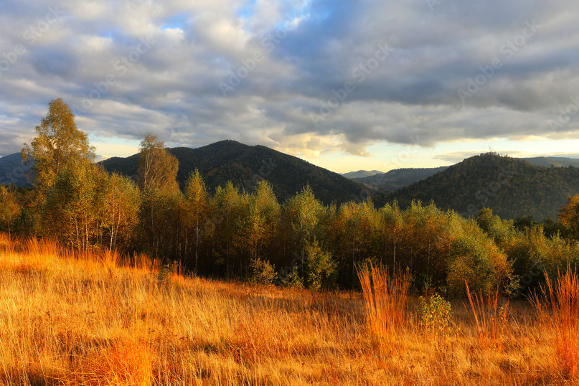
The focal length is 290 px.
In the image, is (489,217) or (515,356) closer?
(515,356)

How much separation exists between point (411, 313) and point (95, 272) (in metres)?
9.03

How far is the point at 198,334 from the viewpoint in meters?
4.86

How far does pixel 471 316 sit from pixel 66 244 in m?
21.2

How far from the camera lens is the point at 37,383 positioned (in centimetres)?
321

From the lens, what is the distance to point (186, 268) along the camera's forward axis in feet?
92.2

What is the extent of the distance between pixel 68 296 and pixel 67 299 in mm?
108

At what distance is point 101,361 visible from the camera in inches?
132

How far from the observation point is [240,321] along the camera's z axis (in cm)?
552

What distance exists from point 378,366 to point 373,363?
3.3 inches

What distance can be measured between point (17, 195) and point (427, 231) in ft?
168

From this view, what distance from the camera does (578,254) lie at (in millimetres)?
22659

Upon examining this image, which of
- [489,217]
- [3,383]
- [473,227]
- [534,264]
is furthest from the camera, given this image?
[489,217]

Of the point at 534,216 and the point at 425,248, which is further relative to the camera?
the point at 534,216

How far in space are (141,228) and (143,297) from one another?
26.6 m

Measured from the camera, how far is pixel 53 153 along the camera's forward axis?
1012 inches

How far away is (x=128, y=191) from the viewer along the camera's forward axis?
1024 inches

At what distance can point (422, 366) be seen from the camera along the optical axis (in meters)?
3.79

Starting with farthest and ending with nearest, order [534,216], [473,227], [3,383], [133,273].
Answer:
[534,216]
[473,227]
[133,273]
[3,383]

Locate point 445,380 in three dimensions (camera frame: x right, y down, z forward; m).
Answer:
(1.92, 2.32, 3.43)

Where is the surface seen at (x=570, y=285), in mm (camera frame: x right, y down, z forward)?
(3692, 1217, 3600)

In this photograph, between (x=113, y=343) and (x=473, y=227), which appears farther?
(x=473, y=227)

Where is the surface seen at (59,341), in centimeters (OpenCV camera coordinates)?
(-308, 202, 402)
